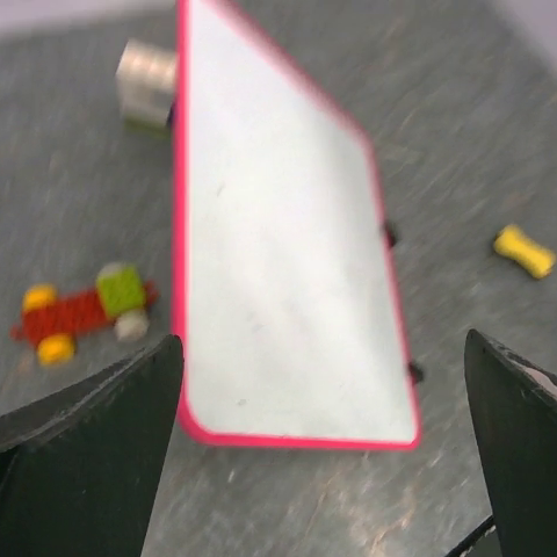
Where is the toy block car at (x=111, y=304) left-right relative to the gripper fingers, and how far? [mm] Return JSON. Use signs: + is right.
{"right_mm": -176}
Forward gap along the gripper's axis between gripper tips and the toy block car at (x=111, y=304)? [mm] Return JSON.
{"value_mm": 169}
